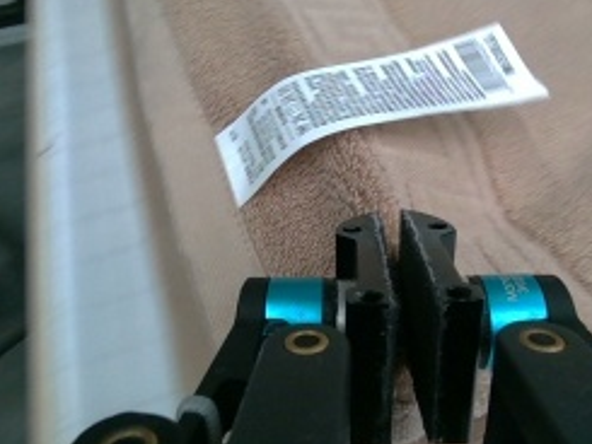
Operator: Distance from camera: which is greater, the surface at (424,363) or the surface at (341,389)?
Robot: surface at (424,363)
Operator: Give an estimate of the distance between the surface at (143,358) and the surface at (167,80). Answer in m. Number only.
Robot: 0.121
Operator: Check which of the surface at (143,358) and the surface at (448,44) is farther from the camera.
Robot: surface at (448,44)
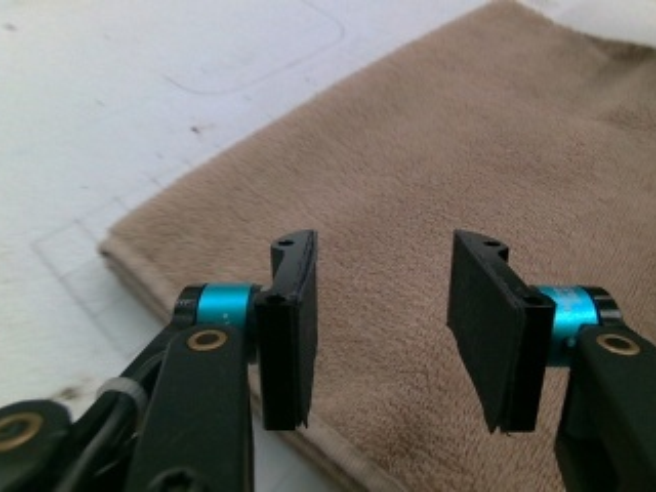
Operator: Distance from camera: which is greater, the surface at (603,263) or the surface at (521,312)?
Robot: surface at (603,263)
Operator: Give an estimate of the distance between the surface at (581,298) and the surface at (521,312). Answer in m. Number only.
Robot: 0.016
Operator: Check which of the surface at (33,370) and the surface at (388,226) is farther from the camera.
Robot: surface at (388,226)
